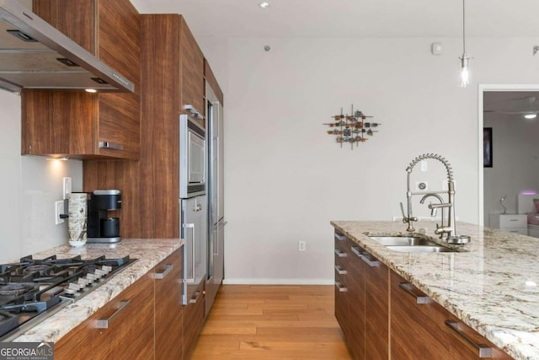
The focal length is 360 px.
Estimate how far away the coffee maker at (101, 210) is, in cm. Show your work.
Endpoints: (105, 189), (103, 242)
Physical size ≈ 30.3 cm
Size in pixels = √((105 − 103)² + (242 − 189)²) = 53 px
Distance from the camera = focal length × physical size / size in pixels = 360 × 30.3 / 53 = 205.8 cm
